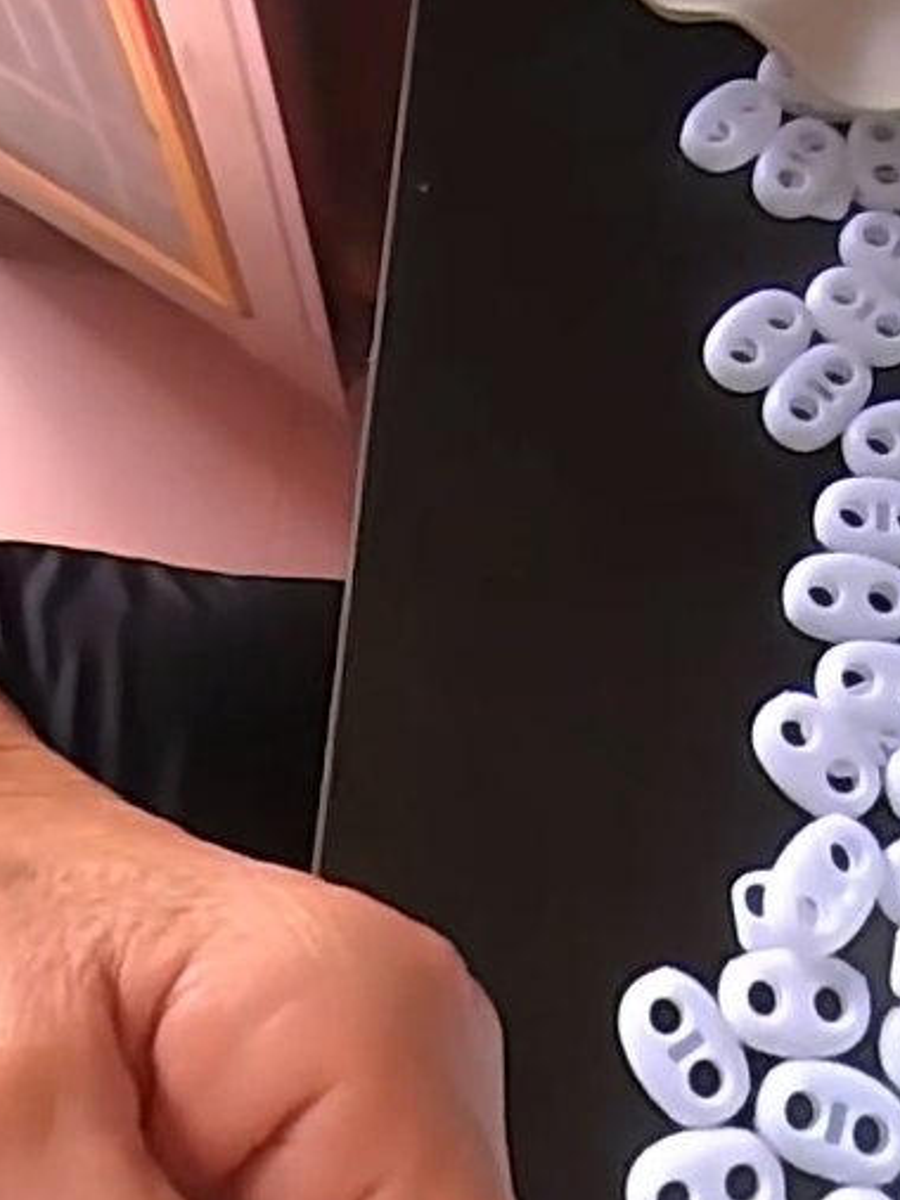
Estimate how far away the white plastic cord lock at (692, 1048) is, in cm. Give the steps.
Edges: (643, 976), (724, 1124)
Real size ≈ 2.5 cm
Size in pixels = √((724 - 643)² + (1124 - 976)²) = 169 px
Focal length ≈ 1370 px
Depth = focal length × real size / size in pixels = 1370 × 2.5 / 169 = 20.3 cm
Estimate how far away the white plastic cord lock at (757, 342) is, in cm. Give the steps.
Edges: (796, 296), (715, 383)
Real size ≈ 2.2 cm
Size in pixels = √((796 - 715)² + (383 - 296)²) = 119 px
Depth = focal length × real size / size in pixels = 1370 × 2.2 / 119 = 25.3 cm
